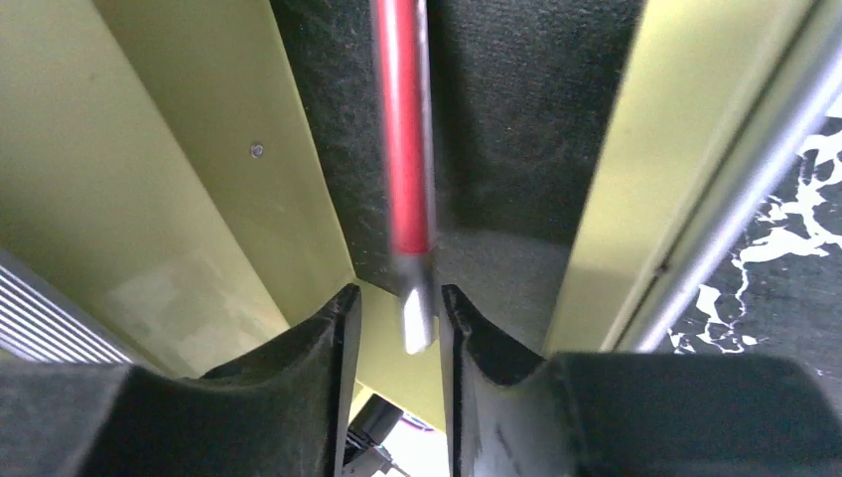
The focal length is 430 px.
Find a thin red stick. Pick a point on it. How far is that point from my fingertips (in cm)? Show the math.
Where the fingertips would meet: at (398, 294), depth ≈ 14.9 cm
Thin red stick: at (405, 130), depth ≈ 12.5 cm
Ahead = object depth - fingertip depth = 12.5 - 14.9 = -2.4 cm
Right of the fingertips ≈ 0.3 cm
Down from the fingertips ≈ -5.0 cm
Total distance = sqrt(ahead^2 + right^2 + down^2) = sqrt((-2.4)^2 + 0.3^2 + (-5.0)^2) = 5.6 cm
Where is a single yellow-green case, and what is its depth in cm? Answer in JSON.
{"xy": [180, 199], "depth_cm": 12.0}
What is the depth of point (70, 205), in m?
0.095
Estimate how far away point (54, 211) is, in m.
0.092
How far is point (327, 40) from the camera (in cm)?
14.6
